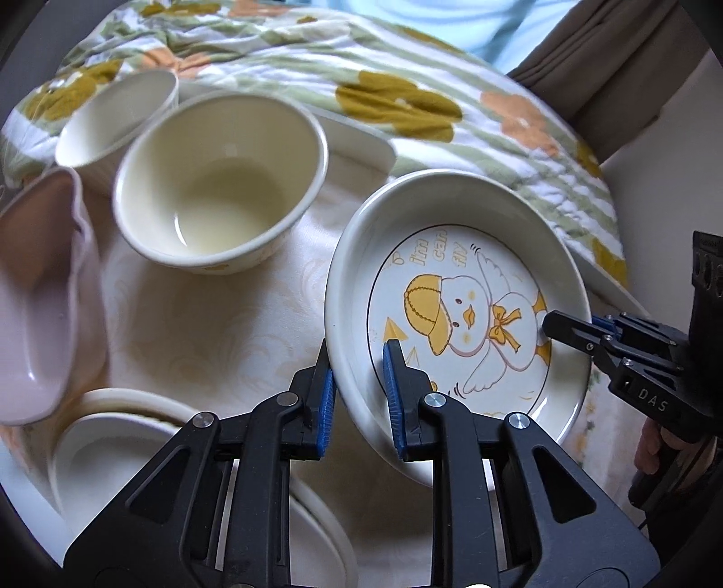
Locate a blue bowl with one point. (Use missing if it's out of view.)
missing

Where in the image can you see a cream bowl? (Use missing if it's out of view.)
(222, 190)

